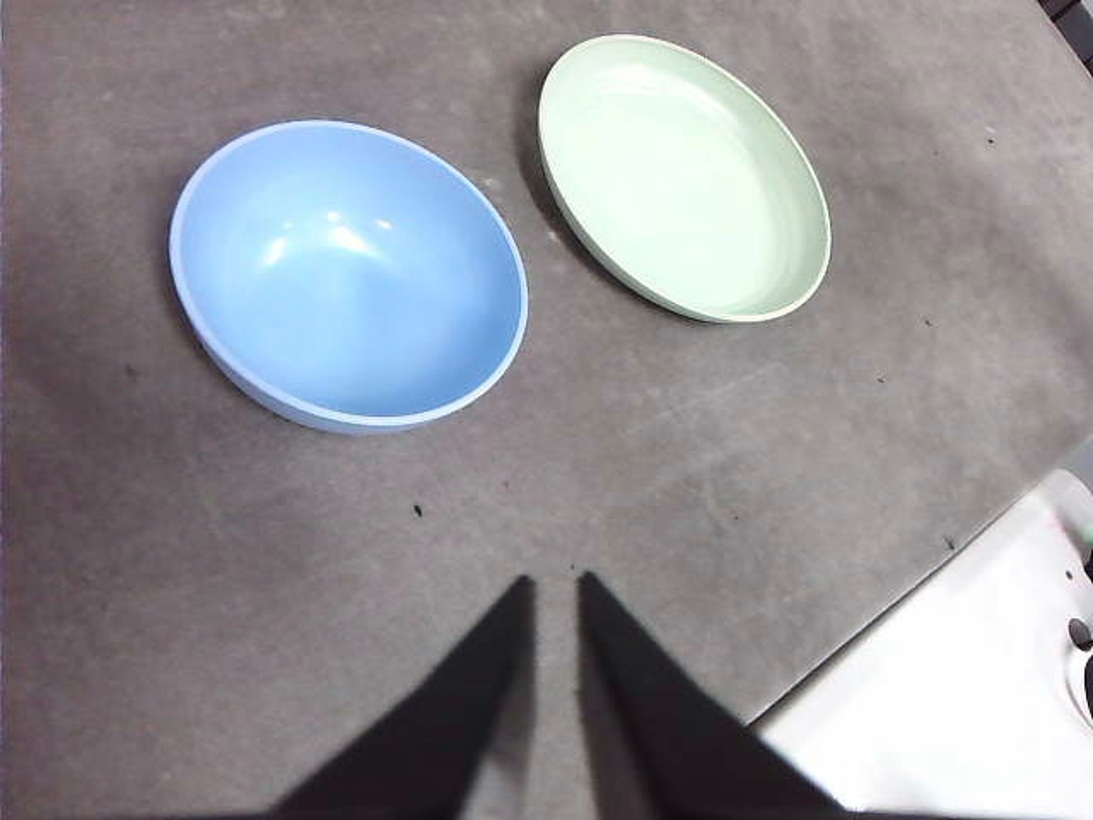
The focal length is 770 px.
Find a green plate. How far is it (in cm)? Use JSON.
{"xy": [685, 183], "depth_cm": 48.1}
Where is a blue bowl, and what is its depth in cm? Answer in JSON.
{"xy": [350, 286], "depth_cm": 35.0}
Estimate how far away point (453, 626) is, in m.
0.317
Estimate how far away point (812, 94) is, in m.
0.591
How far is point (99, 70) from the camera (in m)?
0.346
